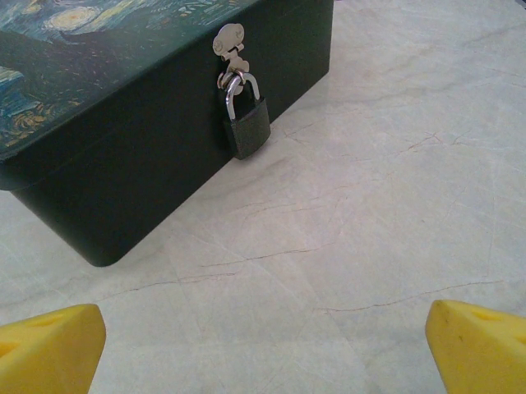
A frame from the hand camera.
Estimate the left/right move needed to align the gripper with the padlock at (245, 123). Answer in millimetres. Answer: About 10 mm left, I think.
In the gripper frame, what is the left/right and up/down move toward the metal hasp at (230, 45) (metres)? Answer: You'd move 0.017 m left and 0.070 m up.
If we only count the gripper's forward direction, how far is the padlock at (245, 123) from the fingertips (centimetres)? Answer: The padlock at (245, 123): 12.4 cm.
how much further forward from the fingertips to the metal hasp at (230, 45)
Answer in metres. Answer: 0.116 m ahead.
